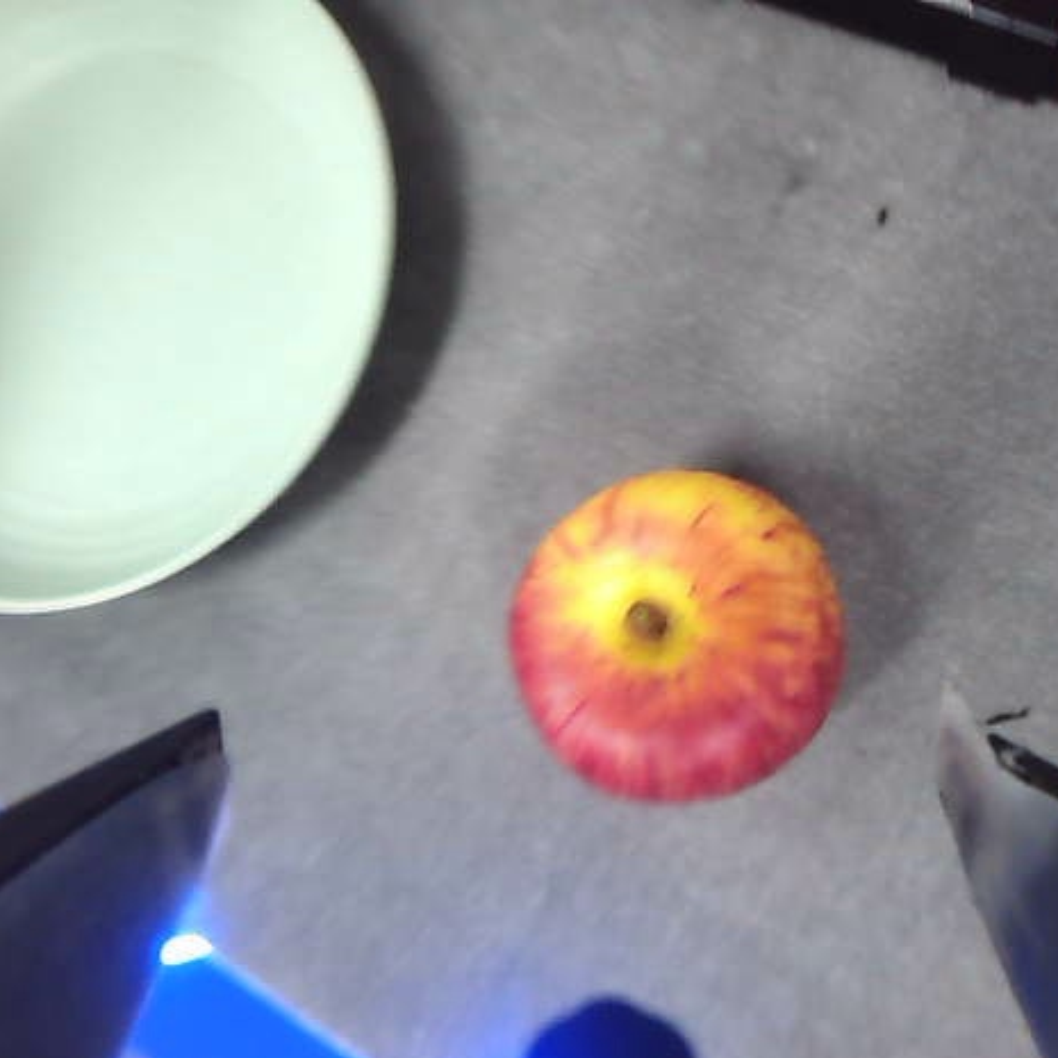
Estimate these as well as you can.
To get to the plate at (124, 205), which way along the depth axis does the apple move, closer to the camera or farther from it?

Farther

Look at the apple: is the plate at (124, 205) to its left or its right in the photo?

Left

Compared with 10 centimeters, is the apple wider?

No

